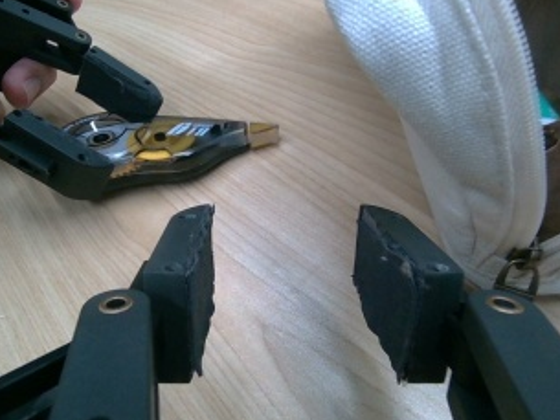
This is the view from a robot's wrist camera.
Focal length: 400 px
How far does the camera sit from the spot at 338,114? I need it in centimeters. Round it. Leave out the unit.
20

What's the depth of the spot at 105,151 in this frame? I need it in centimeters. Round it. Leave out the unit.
17

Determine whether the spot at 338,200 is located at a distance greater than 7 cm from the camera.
Yes.

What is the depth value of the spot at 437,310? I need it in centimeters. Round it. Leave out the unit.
7

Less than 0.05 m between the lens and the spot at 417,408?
No.

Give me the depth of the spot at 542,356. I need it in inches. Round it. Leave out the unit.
2

